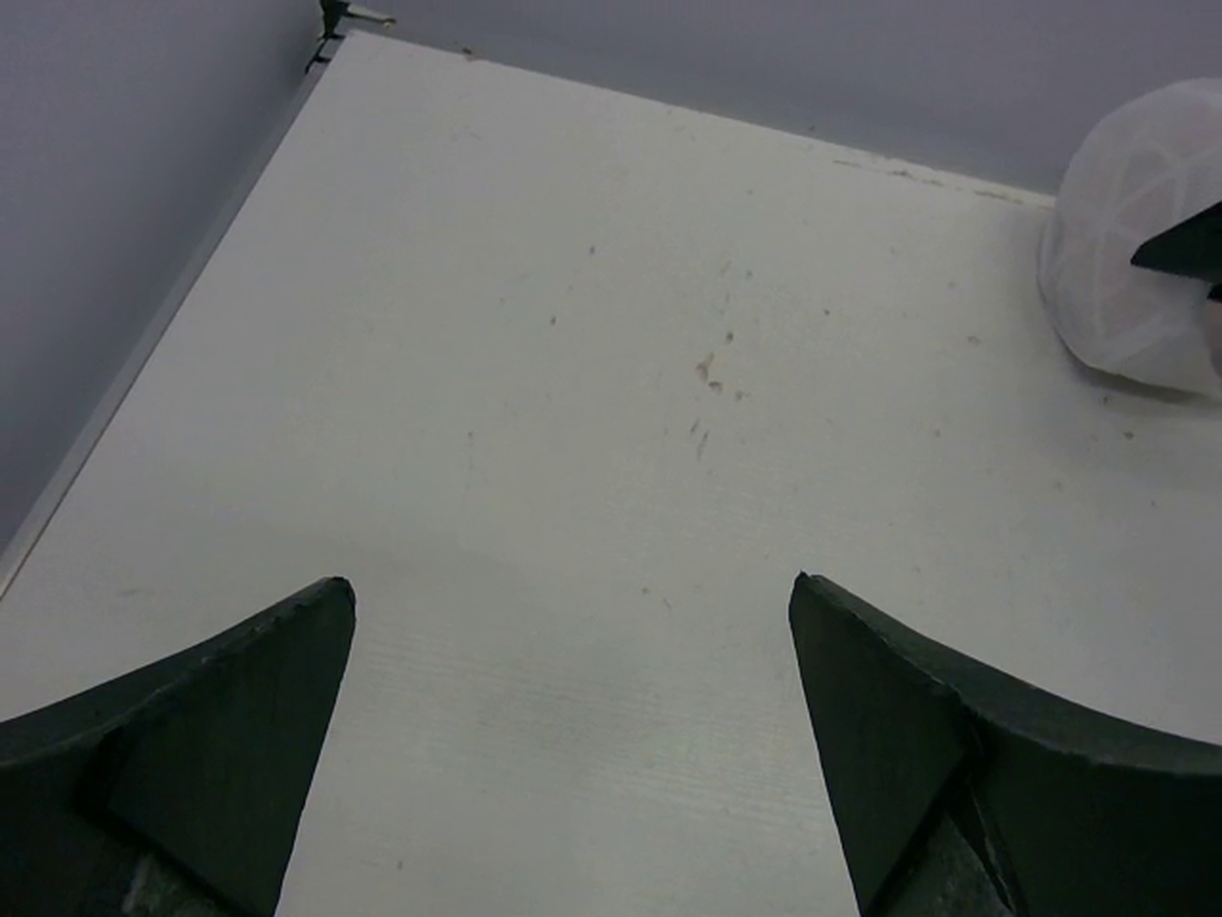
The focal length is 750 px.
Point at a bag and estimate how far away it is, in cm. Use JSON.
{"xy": [1142, 172], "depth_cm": 40.9}
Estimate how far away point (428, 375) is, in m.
0.41
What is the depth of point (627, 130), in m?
0.53
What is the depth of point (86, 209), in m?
0.38
